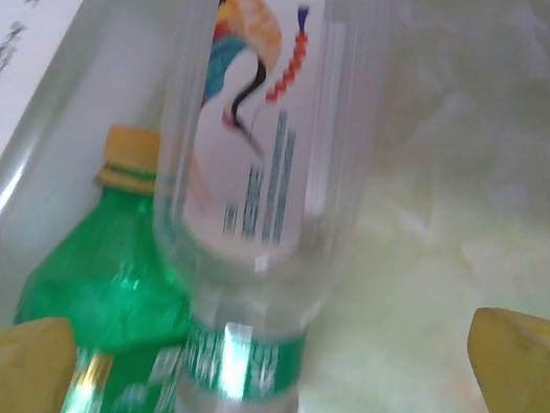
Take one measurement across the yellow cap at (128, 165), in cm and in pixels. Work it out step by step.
Real size ≈ 1.9 cm
Edges: (124, 188), (136, 128)
Apparent size = √((136 - 124)² + (188 - 128)²) = 61 px
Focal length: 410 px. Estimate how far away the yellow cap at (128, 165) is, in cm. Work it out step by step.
Distance = focal length · real size / apparent size = 410 · 1.9 / 61 = 12.8 cm
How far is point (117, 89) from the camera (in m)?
0.17
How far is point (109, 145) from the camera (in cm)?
13.4
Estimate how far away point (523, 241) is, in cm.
13.6
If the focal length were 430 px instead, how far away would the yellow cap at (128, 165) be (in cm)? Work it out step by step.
Distance = focal length · real size / apparent size = 430 · 1.9 / 61 = 13.4 cm
